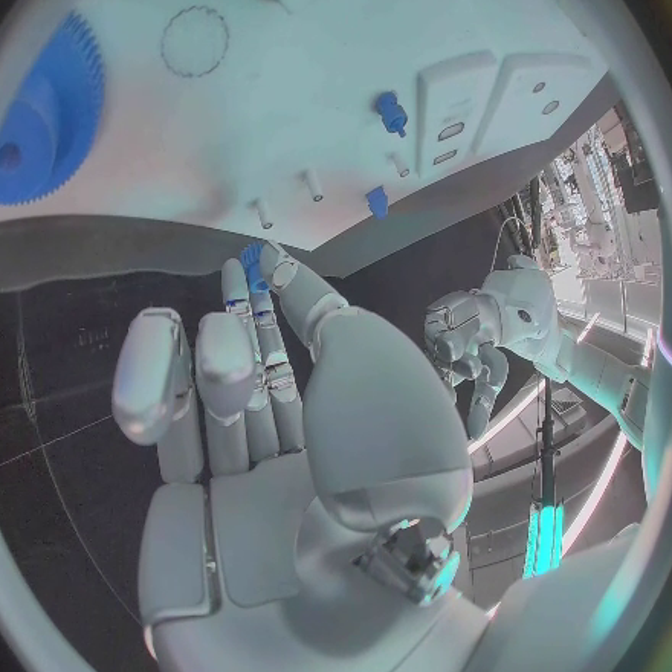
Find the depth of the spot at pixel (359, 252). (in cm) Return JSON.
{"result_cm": 45.6}

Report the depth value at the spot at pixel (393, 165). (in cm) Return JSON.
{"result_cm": 16.1}

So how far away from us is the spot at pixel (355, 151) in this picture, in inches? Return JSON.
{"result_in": 5.0}

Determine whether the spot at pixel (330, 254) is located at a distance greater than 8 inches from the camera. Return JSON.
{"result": true}

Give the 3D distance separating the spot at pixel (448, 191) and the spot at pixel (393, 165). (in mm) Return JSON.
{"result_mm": 175}

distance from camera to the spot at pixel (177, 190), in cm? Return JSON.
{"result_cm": 8.4}

